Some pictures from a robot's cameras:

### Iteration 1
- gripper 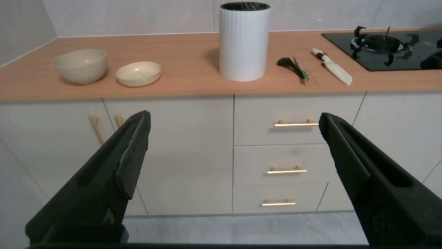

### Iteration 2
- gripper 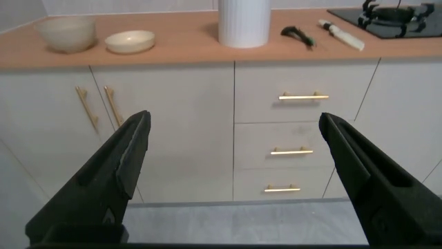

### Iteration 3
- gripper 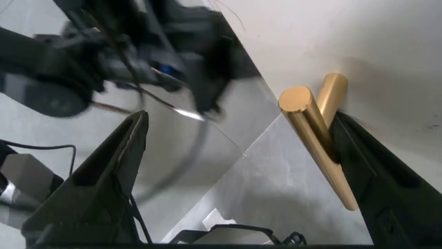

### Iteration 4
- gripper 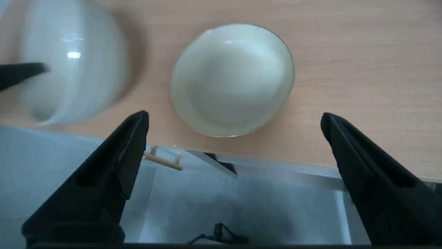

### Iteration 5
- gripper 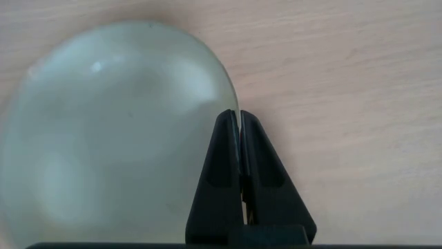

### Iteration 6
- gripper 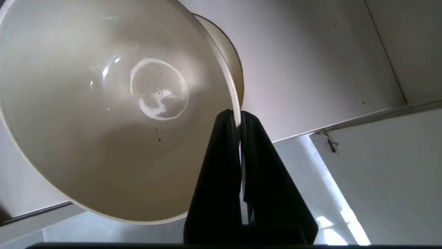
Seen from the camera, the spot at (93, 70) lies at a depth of 0.185 meters.
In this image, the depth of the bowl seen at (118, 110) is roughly 0.198 meters.
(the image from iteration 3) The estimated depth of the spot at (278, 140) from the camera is 0.860 meters.
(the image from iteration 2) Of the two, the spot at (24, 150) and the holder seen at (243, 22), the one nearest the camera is the holder seen at (243, 22).
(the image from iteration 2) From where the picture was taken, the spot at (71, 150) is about 0.773 meters away.
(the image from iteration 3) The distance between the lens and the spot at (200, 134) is 0.699 meters.
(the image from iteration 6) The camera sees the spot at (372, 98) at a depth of 0.195 meters.
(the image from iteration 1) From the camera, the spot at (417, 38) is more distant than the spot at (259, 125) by 0.125 meters.
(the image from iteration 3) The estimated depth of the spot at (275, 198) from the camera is 0.784 meters.
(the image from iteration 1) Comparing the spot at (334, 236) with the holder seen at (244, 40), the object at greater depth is the spot at (334, 236).
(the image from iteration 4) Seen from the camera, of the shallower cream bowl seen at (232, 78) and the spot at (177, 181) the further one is the spot at (177, 181).
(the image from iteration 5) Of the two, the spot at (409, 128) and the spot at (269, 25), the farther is the spot at (269, 25).
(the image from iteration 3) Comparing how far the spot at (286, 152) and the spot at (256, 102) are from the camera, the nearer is the spot at (256, 102).
